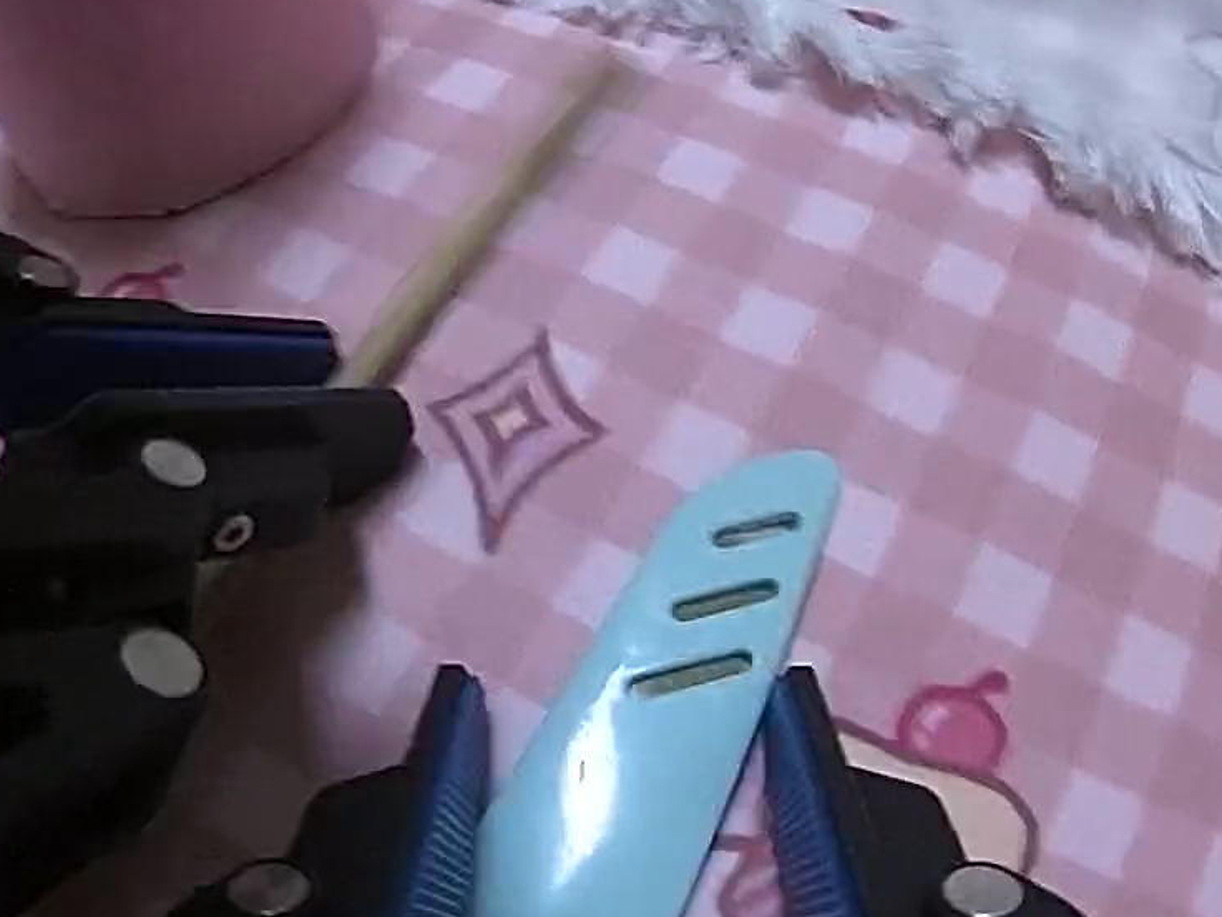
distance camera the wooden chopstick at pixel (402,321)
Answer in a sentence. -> In this image, the depth of the wooden chopstick at pixel (402,321) is roughly 6.1 inches.
